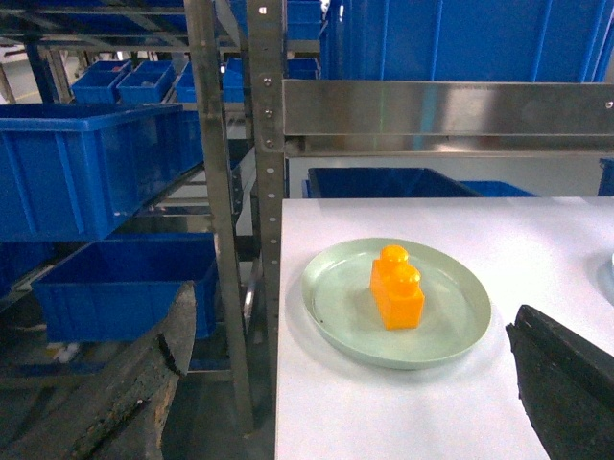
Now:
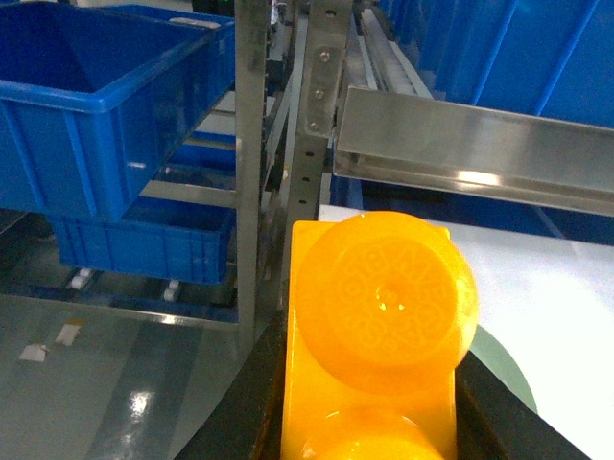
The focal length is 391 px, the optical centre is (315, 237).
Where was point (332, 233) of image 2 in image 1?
moved
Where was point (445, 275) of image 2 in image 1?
moved
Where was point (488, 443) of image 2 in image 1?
on the gripper
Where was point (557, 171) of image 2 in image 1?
[465, 123]
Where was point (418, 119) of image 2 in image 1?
[343, 97]
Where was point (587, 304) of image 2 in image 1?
[527, 233]
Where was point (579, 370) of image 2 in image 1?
[528, 273]
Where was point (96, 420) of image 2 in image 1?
out of view
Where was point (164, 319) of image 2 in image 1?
hidden
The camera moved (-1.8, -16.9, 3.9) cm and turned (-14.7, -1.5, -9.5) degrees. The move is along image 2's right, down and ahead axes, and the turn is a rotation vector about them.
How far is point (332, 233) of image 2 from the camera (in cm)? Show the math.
Same point in image 1: it moved, so can't triangulate
Estimated depth ~ 7.0 cm
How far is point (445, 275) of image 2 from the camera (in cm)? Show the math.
Same point in image 1: it moved, so can't triangulate
Estimated depth ~ 6.5 cm
